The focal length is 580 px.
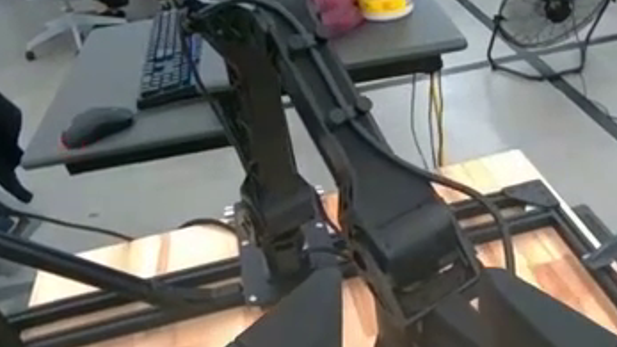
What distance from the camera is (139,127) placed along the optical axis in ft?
3.405

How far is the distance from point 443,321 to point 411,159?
2.034 meters

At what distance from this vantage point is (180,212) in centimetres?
228.0

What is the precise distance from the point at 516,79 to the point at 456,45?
2.059 metres

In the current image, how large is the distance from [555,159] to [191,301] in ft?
6.307

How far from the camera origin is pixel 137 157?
1006 millimetres

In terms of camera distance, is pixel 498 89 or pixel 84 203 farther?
pixel 498 89

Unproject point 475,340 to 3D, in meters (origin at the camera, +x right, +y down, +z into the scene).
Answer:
(0.113, 0.113, 0.378)

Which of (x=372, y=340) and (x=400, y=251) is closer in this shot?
(x=400, y=251)

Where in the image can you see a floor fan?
(559,0)

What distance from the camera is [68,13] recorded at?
387.1cm

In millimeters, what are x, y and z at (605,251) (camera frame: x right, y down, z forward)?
(367, 96, 677)

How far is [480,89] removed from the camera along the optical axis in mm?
2792

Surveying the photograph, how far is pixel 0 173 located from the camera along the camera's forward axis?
1.676 m

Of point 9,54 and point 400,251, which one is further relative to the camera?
point 9,54

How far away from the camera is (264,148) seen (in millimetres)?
611

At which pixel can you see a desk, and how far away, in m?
(200, 123), 1.021 m

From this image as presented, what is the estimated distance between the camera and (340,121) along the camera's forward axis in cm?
41.9

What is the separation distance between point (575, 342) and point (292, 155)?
0.579 m
